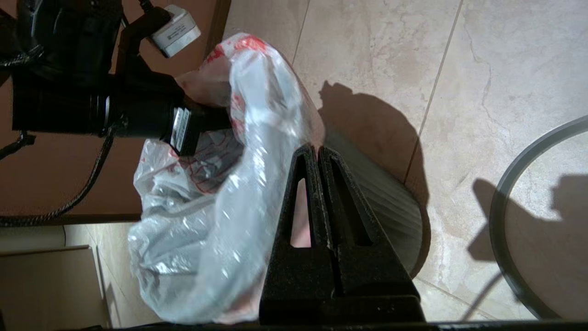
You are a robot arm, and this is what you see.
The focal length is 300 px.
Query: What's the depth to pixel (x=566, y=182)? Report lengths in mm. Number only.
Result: 324
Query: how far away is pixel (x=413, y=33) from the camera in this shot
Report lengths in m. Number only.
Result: 0.455
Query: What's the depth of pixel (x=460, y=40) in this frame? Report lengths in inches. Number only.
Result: 16.1
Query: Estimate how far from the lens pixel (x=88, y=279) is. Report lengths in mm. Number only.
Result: 1266
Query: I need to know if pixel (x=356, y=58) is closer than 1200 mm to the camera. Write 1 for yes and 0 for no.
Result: 1
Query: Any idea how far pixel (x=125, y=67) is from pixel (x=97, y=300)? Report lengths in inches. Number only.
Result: 52.2
